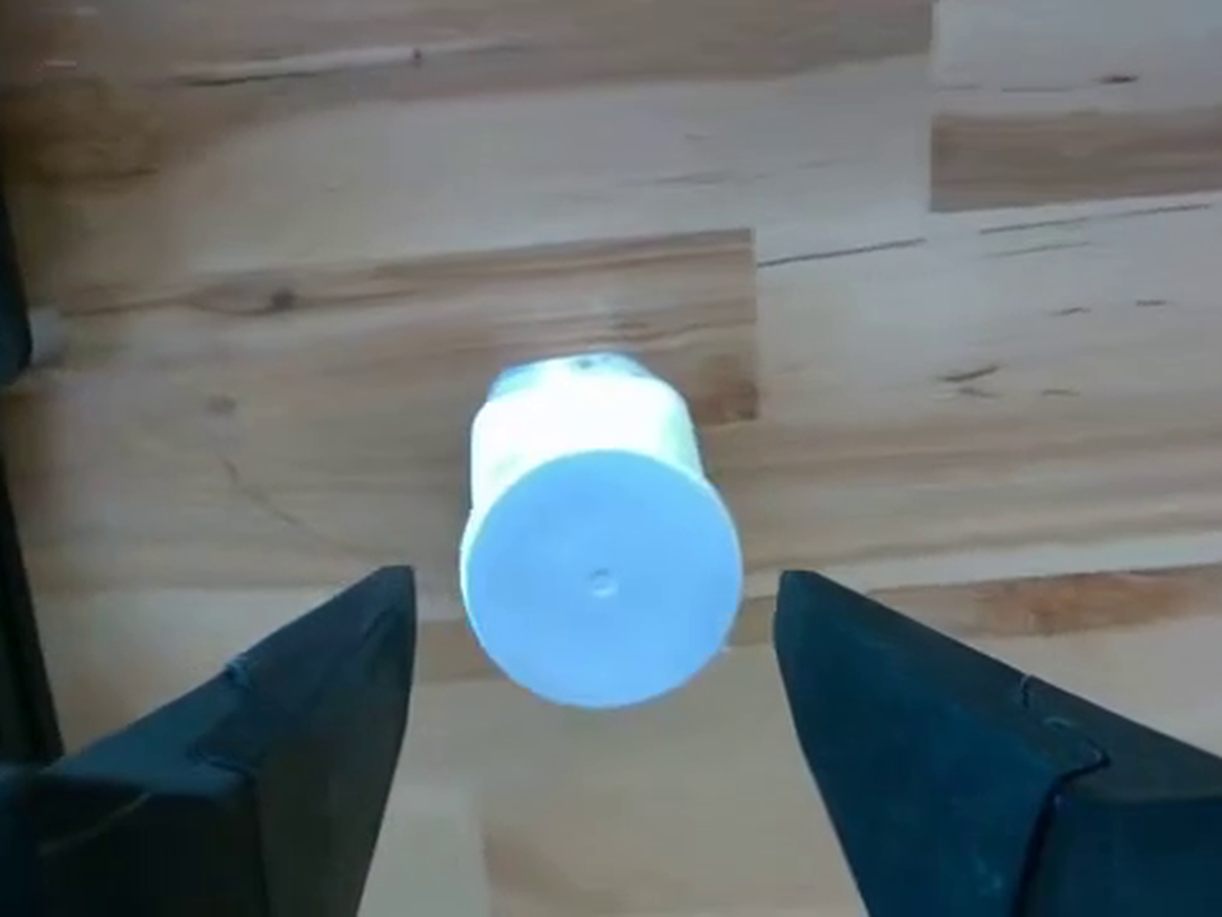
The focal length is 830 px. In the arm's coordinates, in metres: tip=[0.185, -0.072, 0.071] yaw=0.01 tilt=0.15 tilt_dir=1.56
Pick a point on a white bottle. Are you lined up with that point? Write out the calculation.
White bottle: pixel (596, 546)
Where the gripper would land: (608, 585)
Gap right in the image: about -0.001 m
Gap up in the image: about 0.005 m
Image right, in the arm's axes = (cos(yaw), sin(yaw)) = (cos(0.01), sin(0.01)) = (1.000, 0.010)
Image up, in the arm's axes = (-sin(yaw), cos(yaw)) = (-0.010, 1.000)
Move = gap right * image right + gap up * image up = -0.001 * (1.000, 0.010) + 0.005 * (-0.010, 1.000) = (-0.001, 0.005) m
Target = tip + move = (0.185, -0.072) + (-0.001, 0.005) = (0.184, -0.067) m
Distance to move = sqrt((-0.001)^2 + 0.005^2) = 0.005 m
Lined up (within 0.02 m)? 0.005 < 0.02, so yes
